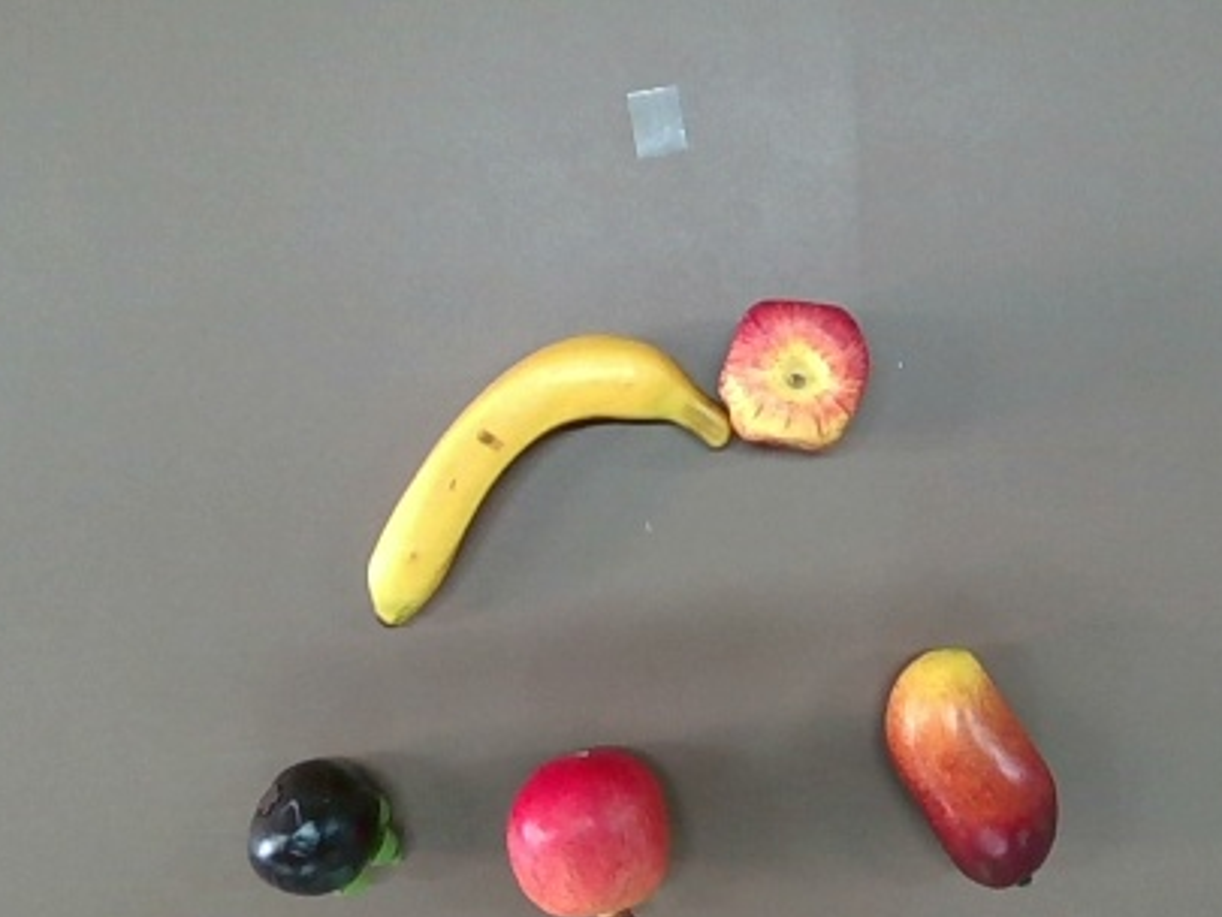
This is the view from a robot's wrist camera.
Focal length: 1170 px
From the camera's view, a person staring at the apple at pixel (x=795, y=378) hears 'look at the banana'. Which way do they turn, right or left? left
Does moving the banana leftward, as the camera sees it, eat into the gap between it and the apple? no
